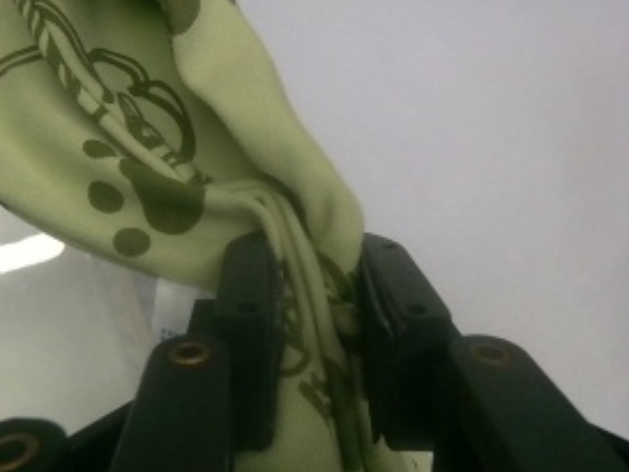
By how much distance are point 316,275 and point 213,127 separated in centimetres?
4.4

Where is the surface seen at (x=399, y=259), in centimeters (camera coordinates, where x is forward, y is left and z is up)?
(9.5, -1.6, -0.4)

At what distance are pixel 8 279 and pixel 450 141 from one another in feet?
1.030

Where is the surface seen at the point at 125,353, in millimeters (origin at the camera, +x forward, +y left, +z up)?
(273, 107, -67)

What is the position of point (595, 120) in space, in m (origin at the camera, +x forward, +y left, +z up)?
(0.459, -0.241, 0.099)

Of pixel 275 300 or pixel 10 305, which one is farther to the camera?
pixel 10 305

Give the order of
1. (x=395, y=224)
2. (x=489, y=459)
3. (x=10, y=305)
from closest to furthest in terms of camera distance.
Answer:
1. (x=489, y=459)
2. (x=10, y=305)
3. (x=395, y=224)

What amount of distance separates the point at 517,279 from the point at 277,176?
1.129 ft

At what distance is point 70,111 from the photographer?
0.333 feet

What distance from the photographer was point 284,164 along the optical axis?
98mm

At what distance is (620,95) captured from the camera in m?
0.476

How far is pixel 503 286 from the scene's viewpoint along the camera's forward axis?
1.294 ft

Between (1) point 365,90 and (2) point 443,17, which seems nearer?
(1) point 365,90

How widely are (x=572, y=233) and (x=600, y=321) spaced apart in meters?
0.075

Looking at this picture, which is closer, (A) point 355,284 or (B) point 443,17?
(A) point 355,284

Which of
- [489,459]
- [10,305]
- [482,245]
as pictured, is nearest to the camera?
[489,459]

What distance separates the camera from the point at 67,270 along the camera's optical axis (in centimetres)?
26.5

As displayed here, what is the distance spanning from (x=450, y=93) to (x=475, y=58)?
0.041 meters

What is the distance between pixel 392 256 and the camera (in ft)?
0.317

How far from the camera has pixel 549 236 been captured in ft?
1.379

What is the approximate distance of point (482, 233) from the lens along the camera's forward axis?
15.44 inches

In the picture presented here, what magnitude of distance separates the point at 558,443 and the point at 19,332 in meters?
0.269

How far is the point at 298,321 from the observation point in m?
0.093
